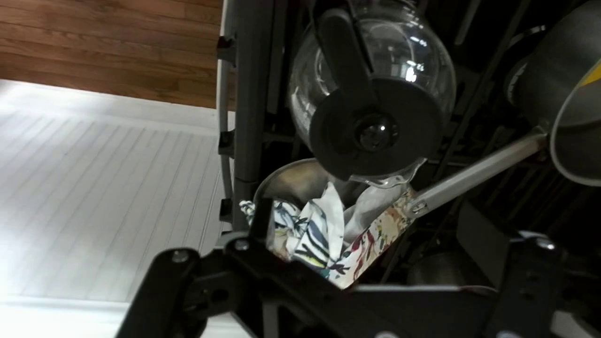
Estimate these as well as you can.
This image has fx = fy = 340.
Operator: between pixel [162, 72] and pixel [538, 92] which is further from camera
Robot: pixel [162, 72]
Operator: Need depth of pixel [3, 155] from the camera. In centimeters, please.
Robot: ~112.8 centimeters
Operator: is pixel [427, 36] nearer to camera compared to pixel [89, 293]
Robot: yes
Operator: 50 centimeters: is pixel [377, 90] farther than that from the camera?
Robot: no
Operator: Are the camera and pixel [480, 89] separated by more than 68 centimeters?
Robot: no
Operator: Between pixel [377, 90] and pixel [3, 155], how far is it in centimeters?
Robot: ~135.8 centimeters
